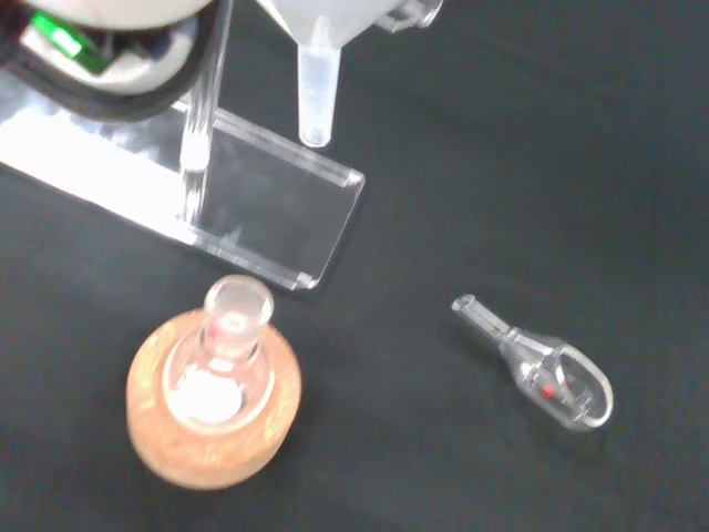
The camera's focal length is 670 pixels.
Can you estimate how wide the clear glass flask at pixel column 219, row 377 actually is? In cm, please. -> 4.5
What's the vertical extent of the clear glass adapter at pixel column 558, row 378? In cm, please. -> 2.2
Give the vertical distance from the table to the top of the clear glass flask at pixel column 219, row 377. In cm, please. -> 8.9
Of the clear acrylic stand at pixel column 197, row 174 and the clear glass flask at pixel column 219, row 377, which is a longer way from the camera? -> clear acrylic stand
